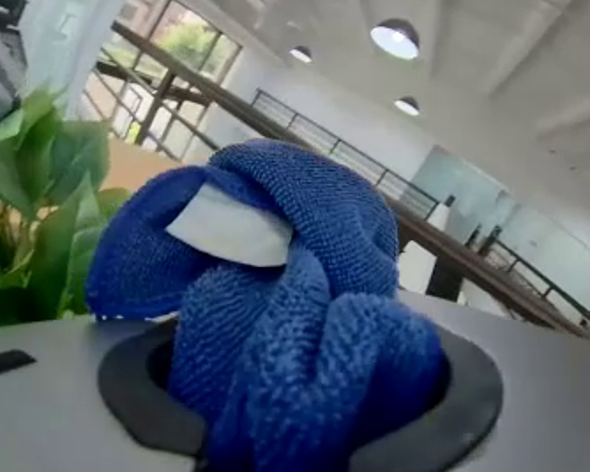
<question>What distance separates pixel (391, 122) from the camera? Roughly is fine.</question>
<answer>I'd estimate 210 in.</answer>
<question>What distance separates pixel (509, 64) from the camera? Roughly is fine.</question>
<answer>I'd estimate 116 in.</answer>
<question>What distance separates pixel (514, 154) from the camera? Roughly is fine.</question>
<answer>I'd estimate 178 in.</answer>
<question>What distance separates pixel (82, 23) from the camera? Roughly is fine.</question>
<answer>I'd estimate 41 in.</answer>
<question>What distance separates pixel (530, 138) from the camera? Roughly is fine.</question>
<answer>I'd estimate 169 in.</answer>
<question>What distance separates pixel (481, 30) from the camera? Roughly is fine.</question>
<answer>I'd estimate 105 in.</answer>
